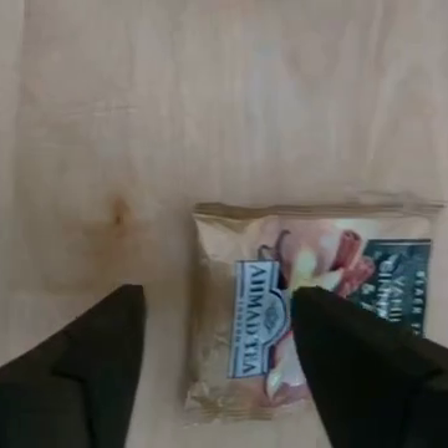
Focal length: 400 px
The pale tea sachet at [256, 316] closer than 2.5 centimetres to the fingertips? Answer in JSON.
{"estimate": true}
